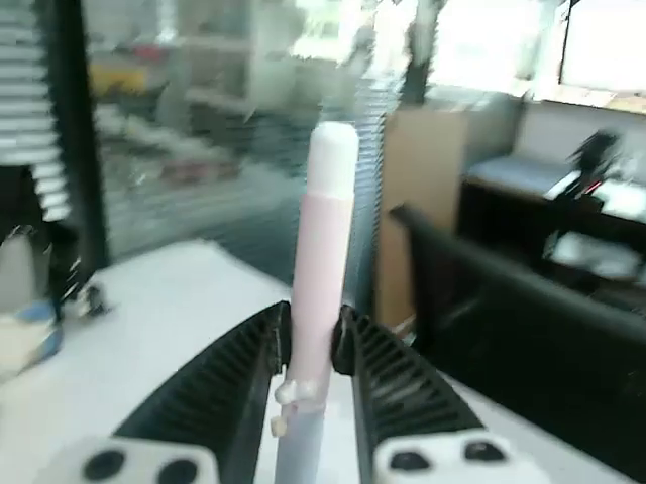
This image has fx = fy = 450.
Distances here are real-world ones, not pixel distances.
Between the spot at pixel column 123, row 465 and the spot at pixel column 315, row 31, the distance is 1.013 m.
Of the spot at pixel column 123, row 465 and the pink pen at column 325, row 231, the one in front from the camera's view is the spot at pixel column 123, row 465.
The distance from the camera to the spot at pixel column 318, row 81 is 1.024 m.
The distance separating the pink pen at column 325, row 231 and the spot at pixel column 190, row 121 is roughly 0.771 m.
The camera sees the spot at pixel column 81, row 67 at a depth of 0.613 m.
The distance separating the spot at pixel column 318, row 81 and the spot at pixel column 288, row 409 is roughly 0.980 m.
